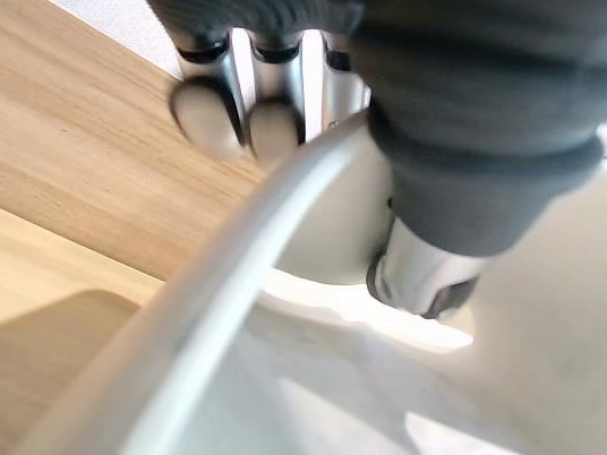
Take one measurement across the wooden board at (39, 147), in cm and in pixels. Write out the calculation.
Real span ~ 5.2 cm
Opposite edges: (3, 208), (107, 37)
Span in the image = sqrt((107 - 3)**2 + (208 - 37)**2) = 200 px
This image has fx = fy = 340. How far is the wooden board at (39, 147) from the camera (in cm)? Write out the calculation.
Depth = focal length * real span / span in the image = 340 * 5.2 / 200 = 8.8 cm
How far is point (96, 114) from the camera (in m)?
0.09
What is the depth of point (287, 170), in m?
0.07
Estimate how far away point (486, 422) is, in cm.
13.4
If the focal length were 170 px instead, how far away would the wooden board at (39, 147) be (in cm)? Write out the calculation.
Depth = focal length * real span / span in the image = 170 * 5.2 / 200 = 4.4 cm
